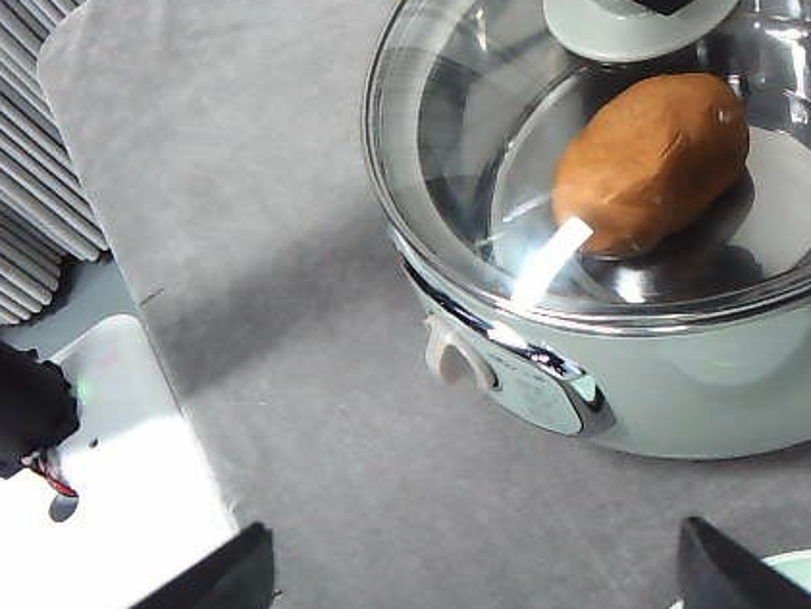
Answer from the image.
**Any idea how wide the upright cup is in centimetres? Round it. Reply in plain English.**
I can't tell, because I don't see any upright cup.

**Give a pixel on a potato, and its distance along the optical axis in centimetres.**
(654,162), 34 centimetres

